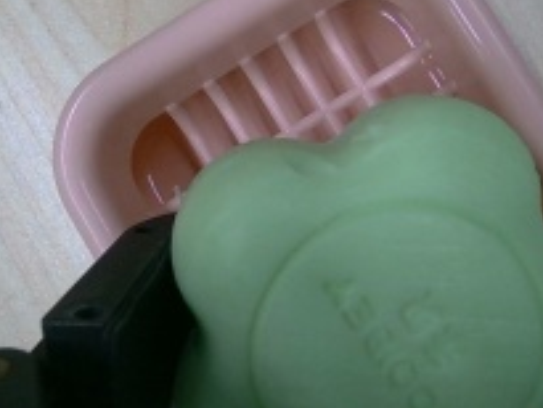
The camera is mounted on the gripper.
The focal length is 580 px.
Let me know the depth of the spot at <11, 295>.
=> around 146 millimetres
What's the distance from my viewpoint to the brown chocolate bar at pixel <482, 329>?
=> There isn't a brown chocolate bar in this view.
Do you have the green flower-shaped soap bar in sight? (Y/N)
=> Y
